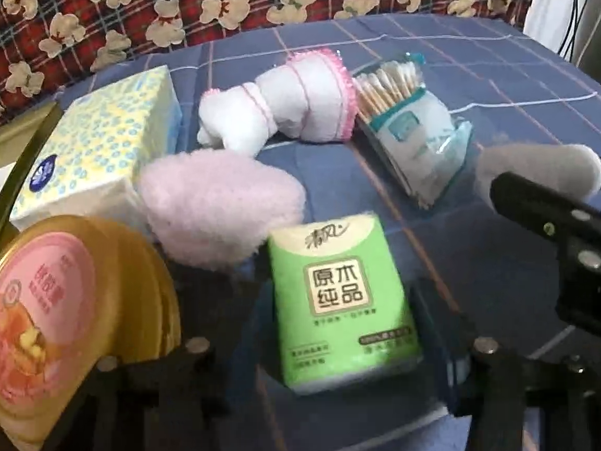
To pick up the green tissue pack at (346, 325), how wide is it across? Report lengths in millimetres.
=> 46 millimetres
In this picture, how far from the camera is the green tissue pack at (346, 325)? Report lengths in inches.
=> 4.0 inches
